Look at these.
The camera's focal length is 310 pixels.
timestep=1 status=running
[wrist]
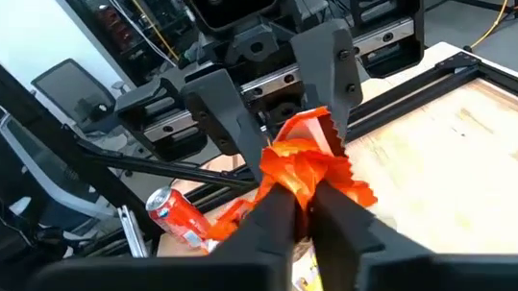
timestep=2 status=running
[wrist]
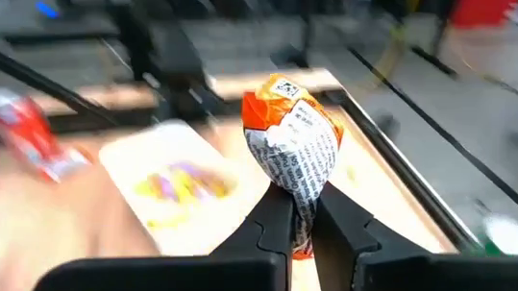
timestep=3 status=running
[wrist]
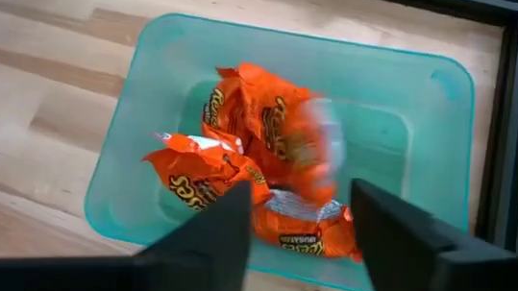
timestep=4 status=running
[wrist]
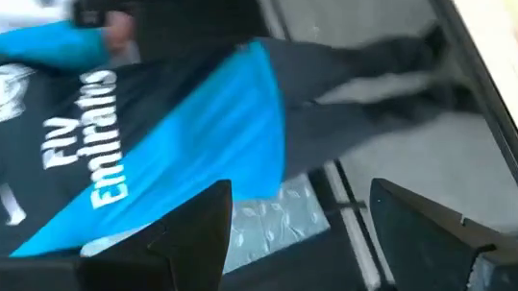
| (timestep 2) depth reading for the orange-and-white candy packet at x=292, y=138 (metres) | 0.088 |
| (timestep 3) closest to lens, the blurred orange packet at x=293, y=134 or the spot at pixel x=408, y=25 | blurred orange packet at x=293, y=134 |
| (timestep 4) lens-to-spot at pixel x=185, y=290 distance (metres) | 0.067 |
